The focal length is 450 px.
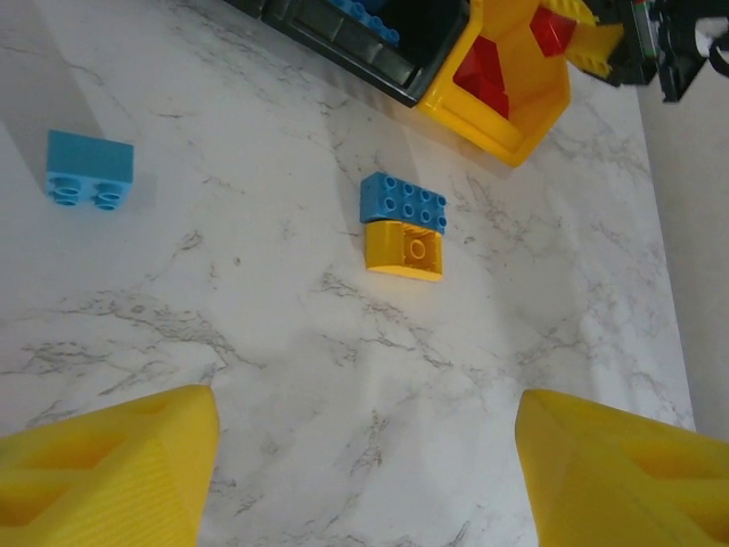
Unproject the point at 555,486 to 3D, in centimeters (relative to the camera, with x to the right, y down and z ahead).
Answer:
(3.4, 3.7, 7.7)

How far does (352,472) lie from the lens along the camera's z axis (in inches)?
10.52

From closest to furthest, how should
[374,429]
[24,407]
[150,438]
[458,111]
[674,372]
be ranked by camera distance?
[150,438] → [24,407] → [374,429] → [458,111] → [674,372]

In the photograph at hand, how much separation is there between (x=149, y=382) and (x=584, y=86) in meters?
0.604

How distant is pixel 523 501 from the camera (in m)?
0.351

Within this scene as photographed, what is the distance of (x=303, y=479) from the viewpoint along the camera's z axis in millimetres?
248

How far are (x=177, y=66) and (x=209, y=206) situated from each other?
0.273 feet

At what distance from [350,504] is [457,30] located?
309mm

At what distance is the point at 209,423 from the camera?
91 mm

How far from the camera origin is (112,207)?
0.214m

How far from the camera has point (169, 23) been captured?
253mm

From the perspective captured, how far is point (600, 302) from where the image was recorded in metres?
0.486

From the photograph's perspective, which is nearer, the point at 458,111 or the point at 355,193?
the point at 355,193

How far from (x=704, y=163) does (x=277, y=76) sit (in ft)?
2.149

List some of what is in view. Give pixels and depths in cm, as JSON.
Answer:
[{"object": "lone blue brick", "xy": [89, 171], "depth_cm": 18.6}, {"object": "yellow brick", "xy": [404, 250], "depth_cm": 30.3}]

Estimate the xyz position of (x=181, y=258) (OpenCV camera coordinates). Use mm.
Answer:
(-95, -7, 233)

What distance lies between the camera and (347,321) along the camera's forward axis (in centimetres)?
28.6

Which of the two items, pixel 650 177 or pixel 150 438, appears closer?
pixel 150 438
